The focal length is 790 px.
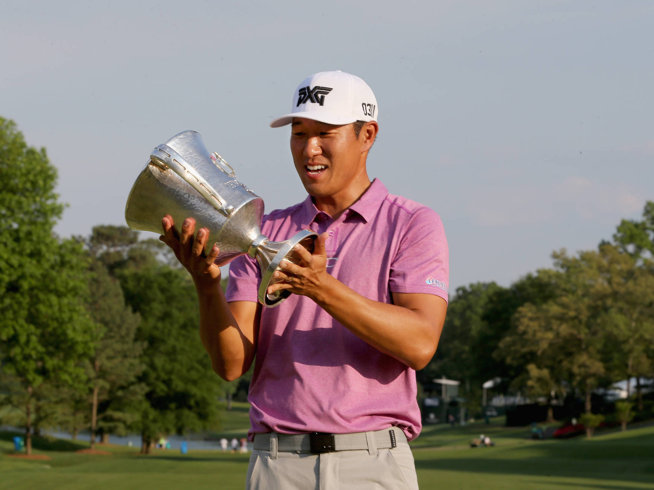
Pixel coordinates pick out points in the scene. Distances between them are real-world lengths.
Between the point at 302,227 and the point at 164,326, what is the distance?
182 ft

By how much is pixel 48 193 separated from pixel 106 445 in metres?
34.5

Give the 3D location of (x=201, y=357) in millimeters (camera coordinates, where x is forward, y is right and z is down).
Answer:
(56450, -8956, 8023)

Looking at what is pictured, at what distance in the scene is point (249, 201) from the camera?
2.77 m

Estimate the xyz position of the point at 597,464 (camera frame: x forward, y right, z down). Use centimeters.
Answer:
(2828, 960, 780)

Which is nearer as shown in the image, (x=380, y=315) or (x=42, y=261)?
(x=380, y=315)

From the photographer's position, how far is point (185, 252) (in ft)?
9.30

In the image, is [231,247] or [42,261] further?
[42,261]

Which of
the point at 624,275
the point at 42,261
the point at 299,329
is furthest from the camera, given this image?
the point at 624,275

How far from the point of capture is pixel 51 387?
49899mm

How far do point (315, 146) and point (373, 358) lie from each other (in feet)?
2.87

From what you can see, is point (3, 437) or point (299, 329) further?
point (3, 437)

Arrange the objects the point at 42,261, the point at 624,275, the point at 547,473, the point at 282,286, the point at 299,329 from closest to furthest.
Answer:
the point at 282,286 < the point at 299,329 < the point at 547,473 < the point at 42,261 < the point at 624,275

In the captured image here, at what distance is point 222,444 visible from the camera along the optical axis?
64926 mm

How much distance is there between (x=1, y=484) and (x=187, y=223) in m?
21.0

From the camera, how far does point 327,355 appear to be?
3.06m

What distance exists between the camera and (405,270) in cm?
310

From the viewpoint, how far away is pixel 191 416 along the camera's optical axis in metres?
54.4

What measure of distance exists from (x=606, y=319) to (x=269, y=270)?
5332 cm

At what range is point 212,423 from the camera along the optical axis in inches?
2198

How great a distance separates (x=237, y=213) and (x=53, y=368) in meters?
32.0

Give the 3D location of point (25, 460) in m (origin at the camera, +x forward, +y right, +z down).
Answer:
(41.21, -15.79, 11.29)

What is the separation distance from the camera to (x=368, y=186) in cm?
355
